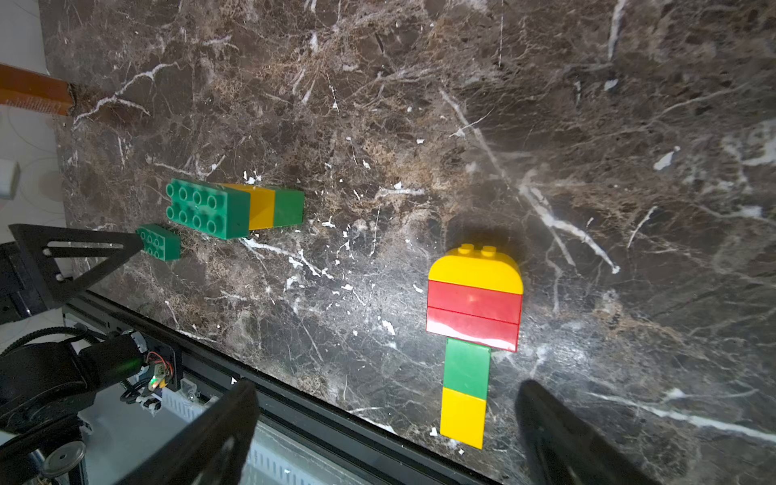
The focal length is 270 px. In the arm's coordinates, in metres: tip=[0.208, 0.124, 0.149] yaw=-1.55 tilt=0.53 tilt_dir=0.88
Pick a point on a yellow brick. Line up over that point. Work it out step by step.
Yellow brick: pixel (462, 425)
Where the gripper would land: (452, 297)
Error right in the picture ~ 0.010 m
Error up in the picture ~ -0.092 m
Picture right, in the arm's axes = (cos(yaw), sin(yaw)) = (cos(-1.55), sin(-1.55)) = (0.021, -1.000)
Picture up, in the arm's axes = (-sin(yaw), cos(yaw)) = (1.000, 0.021)
Move = error right * picture right + error up * picture up = 0.010 * (0.021, -1.000) + (-0.092) * (1.000, 0.021) = (-0.092, -0.012) m
Goal = tip + move = (0.208, 0.124) + (-0.092, -0.012) = (0.116, 0.112) m
Length of the move = sqrt((-0.092)**2 + (-0.012)**2) = 0.093 m
Lined up before moving (within 0.02 m)? 0.093 >= 0.02, so no
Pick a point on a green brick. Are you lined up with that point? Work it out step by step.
Green brick: pixel (211, 207)
Where the gripper would land: (452, 297)
Error right in the picture ~ -0.156 m
Error up in the picture ~ 0.059 m
Picture right, in the arm's axes = (cos(yaw), sin(yaw)) = (cos(-1.55), sin(-1.55)) = (0.021, -1.000)
Picture up, in the arm's axes = (-sin(yaw), cos(yaw)) = (1.000, 0.021)
Move = error right * picture right + error up * picture up = -0.156 * (0.021, -1.000) + 0.059 * (1.000, 0.021) = (0.056, 0.157) m
Goal = tip + move = (0.208, 0.124) + (0.056, 0.157) = (0.264, 0.281) m
Length of the move = sqrt(0.056**2 + 0.157**2) = 0.167 m
Lined up (within 0.02 m)? 0.167 >= 0.02, so no
